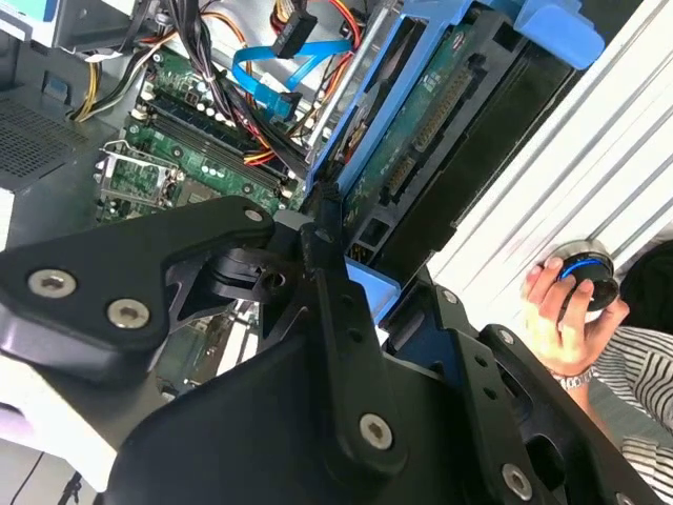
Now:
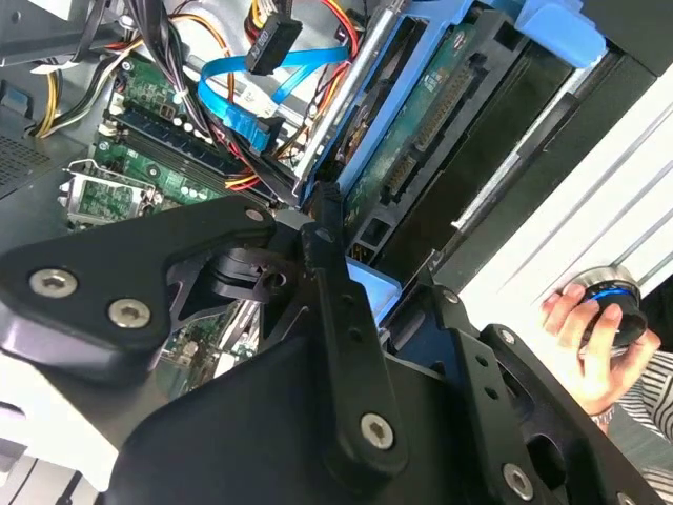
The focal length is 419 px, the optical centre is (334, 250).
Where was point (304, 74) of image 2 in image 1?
[313, 64]
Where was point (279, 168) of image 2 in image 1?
[291, 145]
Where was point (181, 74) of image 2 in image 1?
[209, 62]
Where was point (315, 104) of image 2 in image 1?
[323, 89]
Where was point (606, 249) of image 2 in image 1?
[583, 225]
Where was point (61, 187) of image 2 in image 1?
[97, 165]
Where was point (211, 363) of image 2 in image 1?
[227, 326]
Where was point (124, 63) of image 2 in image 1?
[155, 55]
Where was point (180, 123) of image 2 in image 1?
[203, 108]
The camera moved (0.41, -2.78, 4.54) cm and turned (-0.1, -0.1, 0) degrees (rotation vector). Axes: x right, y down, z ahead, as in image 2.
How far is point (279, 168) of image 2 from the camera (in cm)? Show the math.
In image 1: (291, 145)
Lens distortion: small
Corrected for the turn = (291, 145) rotated by (0.1, 0.1, 0) degrees = (292, 144)
Shift in y = 144 − 168 = -24 px
Pixels from centre = 144 − 250 = -106 px
Depth = (focal length × move down − pixels from centre × move ahead) ÷ shift = (419 × (-2.78) − (-106) × 4.54) ÷ (-24) = (-1164.82 − (-481.24)) ÷ (-24) = -683.58 ÷ (-24) = 28.5 cm
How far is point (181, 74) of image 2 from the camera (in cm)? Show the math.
In image 1: (209, 62)
Lens distortion: small
Corrected for the turn = (209, 62) rotated by (0.1, 0.1, 0) degrees = (210, 61)
Shift in x = 210 − 181 = 29 px
Pixels from centre = 210 − 334 = -124 px
Depth = (focal length × move right − pixels from centre × move ahead) ÷ shift = (419 × 0.41 − (-124) × 4.54) ÷ 29 = (171.79 − (-562.96)) ÷ 29 = 734.75 ÷ 29 = 25.3 cm
